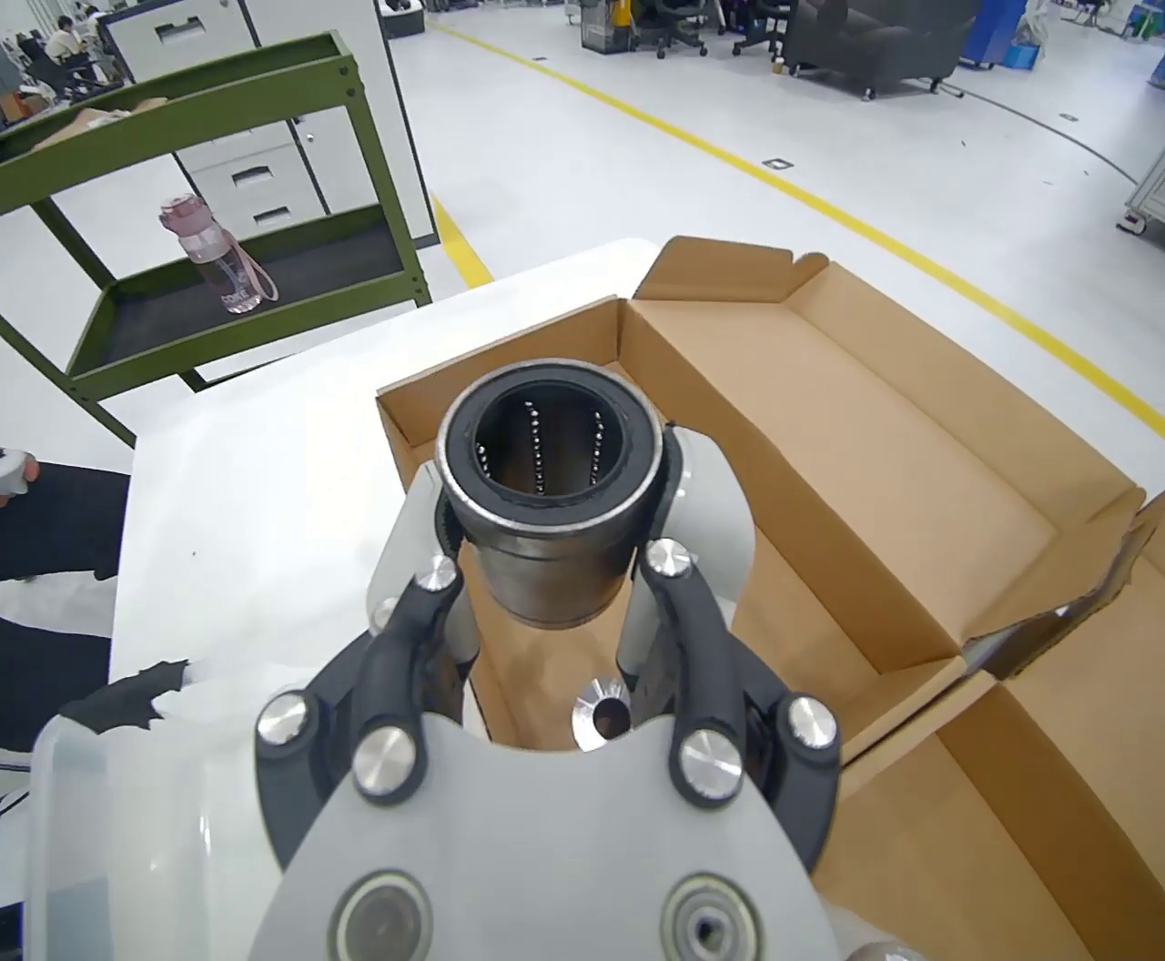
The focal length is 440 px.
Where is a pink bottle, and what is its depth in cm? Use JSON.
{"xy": [224, 265], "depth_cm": 78.5}
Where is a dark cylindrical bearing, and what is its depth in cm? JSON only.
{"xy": [548, 455], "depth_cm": 12.9}
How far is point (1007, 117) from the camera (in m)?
1.941
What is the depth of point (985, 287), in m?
1.218
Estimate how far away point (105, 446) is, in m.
1.189
